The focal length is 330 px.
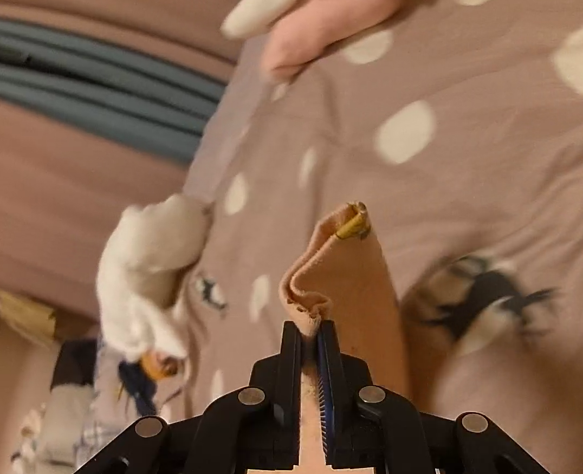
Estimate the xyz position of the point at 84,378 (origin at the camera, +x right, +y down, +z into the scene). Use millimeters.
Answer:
(-943, 625, 1203)

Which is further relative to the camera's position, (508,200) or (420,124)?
(420,124)

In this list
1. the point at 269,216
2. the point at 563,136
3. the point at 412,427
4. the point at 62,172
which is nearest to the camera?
the point at 412,427

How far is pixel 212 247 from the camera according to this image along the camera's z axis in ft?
1.991

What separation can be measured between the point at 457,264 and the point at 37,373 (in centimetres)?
193.2

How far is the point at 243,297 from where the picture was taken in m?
0.549

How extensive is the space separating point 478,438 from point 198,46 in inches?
49.86

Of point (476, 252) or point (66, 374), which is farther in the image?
point (66, 374)

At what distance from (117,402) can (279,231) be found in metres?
0.914

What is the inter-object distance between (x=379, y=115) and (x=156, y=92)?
1017 mm

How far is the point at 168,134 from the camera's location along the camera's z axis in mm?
1180

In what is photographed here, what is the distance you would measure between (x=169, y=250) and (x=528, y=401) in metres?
0.567

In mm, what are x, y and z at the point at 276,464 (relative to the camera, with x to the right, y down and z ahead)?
(-4, 50, 61)

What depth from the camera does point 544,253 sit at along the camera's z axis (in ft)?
0.502

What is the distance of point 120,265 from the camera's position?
61.7cm

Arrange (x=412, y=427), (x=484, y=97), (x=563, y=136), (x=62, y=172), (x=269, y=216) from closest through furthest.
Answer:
(x=412, y=427)
(x=563, y=136)
(x=484, y=97)
(x=269, y=216)
(x=62, y=172)

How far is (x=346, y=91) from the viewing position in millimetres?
411

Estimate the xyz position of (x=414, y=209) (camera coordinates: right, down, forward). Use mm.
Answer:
(103, -23, 270)

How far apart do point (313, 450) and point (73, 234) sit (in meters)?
1.558

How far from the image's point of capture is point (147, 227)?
1.808ft

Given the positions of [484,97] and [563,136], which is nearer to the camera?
[563,136]

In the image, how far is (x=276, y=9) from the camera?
0.390 meters

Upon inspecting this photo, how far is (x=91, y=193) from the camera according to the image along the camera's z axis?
124.6 cm
